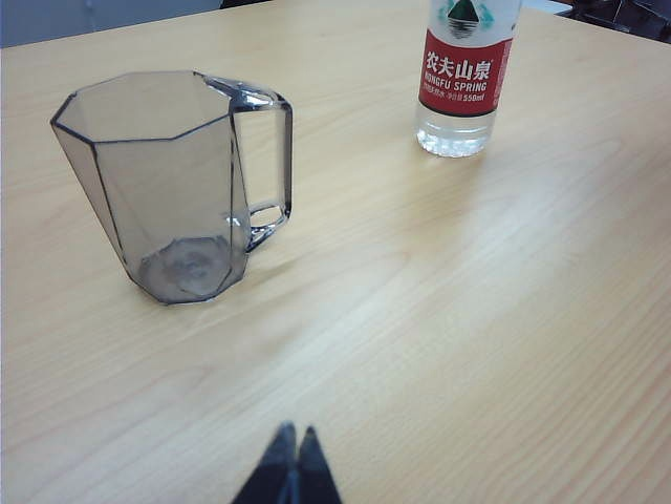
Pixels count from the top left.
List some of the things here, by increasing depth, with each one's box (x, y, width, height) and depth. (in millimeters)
transparent gray plastic mug: [51, 71, 242, 233], 198 mm
plastic water bottle: [416, 0, 105, 158], 333 mm

